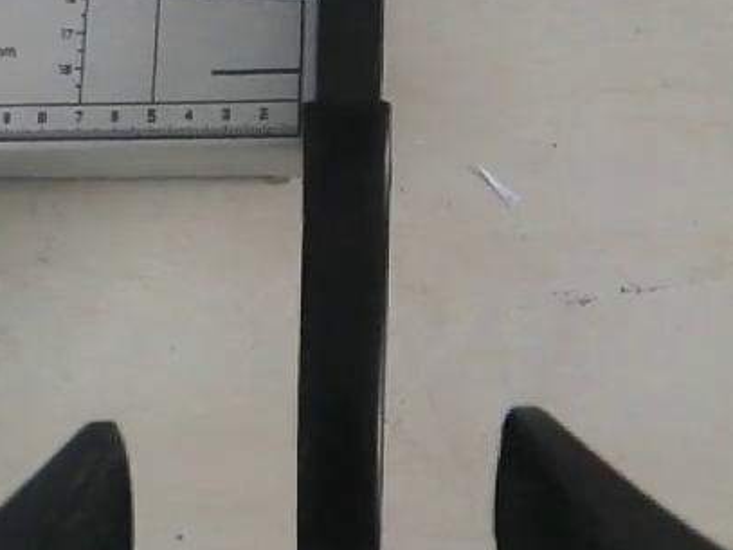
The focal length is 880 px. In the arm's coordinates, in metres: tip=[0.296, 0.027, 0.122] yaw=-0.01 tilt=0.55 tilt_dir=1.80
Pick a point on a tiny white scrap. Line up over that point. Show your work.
Tiny white scrap: at (497, 186)
Spot straight below the gripper: (354, 457)
Offset right in the image ≈ 0.037 m
Offset up in the image ≈ 0.074 m
Image right, in the arm's axes = (cos(yaw), sin(yaw)) = (cos(-0.01), sin(-0.01)) = (1.000, -0.010)
Image up, in the arm's axes = (-sin(yaw), cos(yaw)) = (0.010, 1.000)
Move = offset right * image right + offset up * image up = 0.037 * (1.000, -0.010) + 0.074 * (0.010, 1.000) = (0.038, 0.074) m
Target = tip + move = (0.296, 0.027) + (0.038, 0.074) = (0.334, 0.101) m
Distance to move = sqrt(0.038^2 + 0.074^2) = 0.083 m
Already lined up (within 0.02 m)? 0.083 >= 0.02, so no
